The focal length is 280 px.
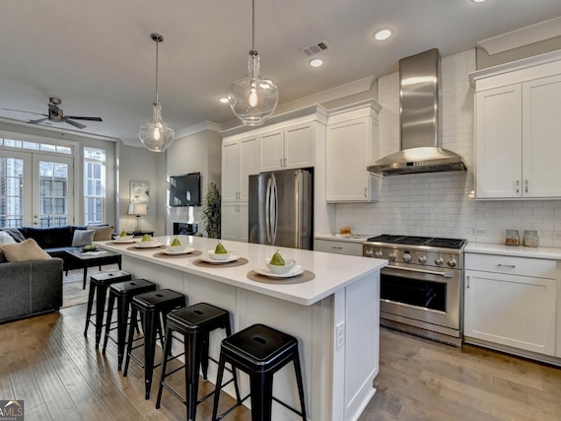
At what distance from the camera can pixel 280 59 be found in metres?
3.25

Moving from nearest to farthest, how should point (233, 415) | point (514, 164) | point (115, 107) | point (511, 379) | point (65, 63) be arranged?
1. point (233, 415)
2. point (511, 379)
3. point (514, 164)
4. point (65, 63)
5. point (115, 107)

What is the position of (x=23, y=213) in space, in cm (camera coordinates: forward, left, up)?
(580, 549, -6)

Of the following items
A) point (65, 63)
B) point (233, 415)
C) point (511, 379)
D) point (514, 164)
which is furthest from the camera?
point (65, 63)

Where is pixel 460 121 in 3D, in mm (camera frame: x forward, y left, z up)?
(3110, -2016, 993)

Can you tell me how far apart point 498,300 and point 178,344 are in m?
2.79

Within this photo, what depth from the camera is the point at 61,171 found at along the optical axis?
6350 millimetres

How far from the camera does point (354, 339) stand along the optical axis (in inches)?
63.6

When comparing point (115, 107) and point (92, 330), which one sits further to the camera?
point (115, 107)

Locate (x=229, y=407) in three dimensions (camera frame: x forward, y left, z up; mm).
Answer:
(1757, 330, -1261)

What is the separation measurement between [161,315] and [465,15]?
3.82m

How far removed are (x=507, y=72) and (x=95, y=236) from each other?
7.16 metres

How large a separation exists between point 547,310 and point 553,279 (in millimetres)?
253

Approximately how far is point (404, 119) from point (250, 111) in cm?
202

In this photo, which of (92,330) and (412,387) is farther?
(92,330)

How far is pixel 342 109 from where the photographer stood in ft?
11.9

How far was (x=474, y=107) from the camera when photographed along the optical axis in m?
2.78

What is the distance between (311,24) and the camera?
8.59 ft

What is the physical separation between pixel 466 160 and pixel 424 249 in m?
1.21

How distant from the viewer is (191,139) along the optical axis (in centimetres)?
604

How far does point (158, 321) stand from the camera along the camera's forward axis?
218 cm

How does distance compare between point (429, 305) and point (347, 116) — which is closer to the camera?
point (429, 305)

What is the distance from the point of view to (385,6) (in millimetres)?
2384
